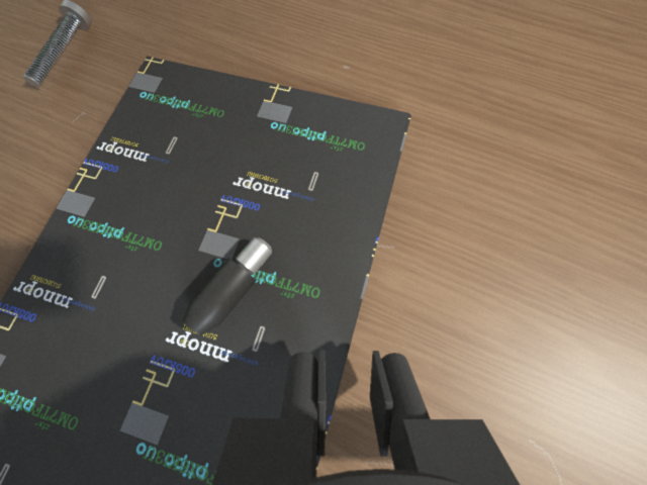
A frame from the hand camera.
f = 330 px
What is the depth value of the plug seen at [225, 288]?
(a) 4.9 inches
(b) 7.8 inches
Answer: (a) 4.9 inches
What is the depth value of the bolt seen at [58, 41]?
(a) 15.1 inches
(b) 7.4 inches
(c) 10.6 inches
Answer: (b) 7.4 inches
What is the depth value of the book seen at [153, 248]?
(a) 16.9 inches
(b) 9.8 inches
(c) 28.9 inches
(d) 5.8 inches
Answer: (d) 5.8 inches
What is the depth value of point [2, 127]?
(a) 18.0 inches
(b) 7.2 inches
(c) 4.5 inches
(d) 11.4 inches
Answer: (b) 7.2 inches
What is the depth value of point [493, 286]?
(a) 11.4 inches
(b) 46.0 inches
(c) 22.9 inches
(d) 5.7 inches
Answer: (d) 5.7 inches
What is the depth value of point [58, 473]?
(a) 1.1 inches
(b) 4.7 inches
(c) 0.6 inches
(d) 2.3 inches
Answer: (b) 4.7 inches
What's the distance between the bolt seen at [58, 41] and the plug seen at [225, 288]?
(a) 1.0 inches
(b) 1.9 inches
(c) 7.3 inches
(d) 3.8 inches
Answer: (c) 7.3 inches
the depth at point [113, 206]?
(a) 3.1 inches
(b) 0.9 inches
(c) 1.6 inches
(d) 6.0 inches
Answer: (d) 6.0 inches
